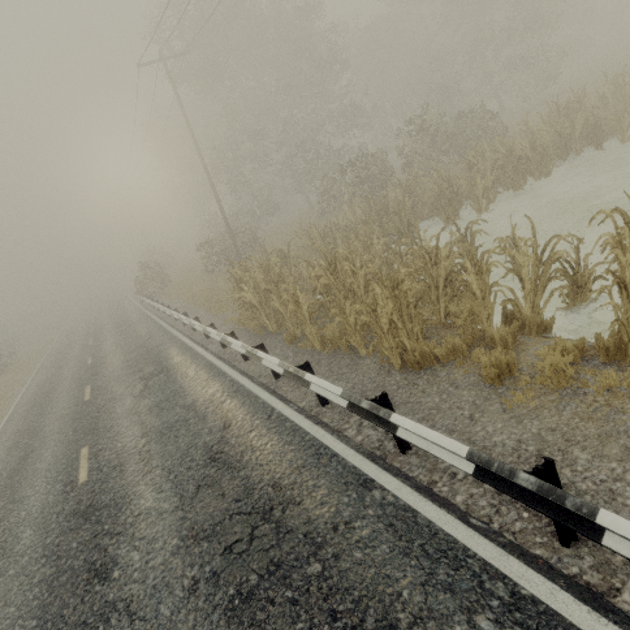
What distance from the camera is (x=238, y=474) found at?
585cm

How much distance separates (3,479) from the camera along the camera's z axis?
9.66 m

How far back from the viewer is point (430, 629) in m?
3.10

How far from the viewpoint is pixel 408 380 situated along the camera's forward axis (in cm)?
667

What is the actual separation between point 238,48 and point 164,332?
73.8 ft

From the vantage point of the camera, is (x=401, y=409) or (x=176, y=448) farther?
(x=176, y=448)

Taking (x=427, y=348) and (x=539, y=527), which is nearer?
(x=539, y=527)

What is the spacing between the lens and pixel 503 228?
13201 millimetres

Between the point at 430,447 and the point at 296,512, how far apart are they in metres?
1.80

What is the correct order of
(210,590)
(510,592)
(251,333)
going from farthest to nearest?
(251,333), (210,590), (510,592)

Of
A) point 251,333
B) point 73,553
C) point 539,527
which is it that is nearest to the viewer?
point 539,527

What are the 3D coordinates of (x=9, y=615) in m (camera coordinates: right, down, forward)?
(-3.96, 3.89, 5.04)

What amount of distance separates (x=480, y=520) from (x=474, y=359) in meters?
2.73

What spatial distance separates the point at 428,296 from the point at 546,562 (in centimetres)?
595

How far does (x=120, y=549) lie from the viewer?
531cm

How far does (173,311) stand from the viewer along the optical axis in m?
16.3

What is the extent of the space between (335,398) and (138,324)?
63.0 feet

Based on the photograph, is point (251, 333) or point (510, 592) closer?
point (510, 592)

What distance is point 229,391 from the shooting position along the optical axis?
880 centimetres

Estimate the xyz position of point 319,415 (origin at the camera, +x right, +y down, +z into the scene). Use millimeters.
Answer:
(59, 1647, 6722)

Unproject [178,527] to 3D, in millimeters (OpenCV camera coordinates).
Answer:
(-1784, 2785, 5250)

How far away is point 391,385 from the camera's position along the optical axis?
22.1ft
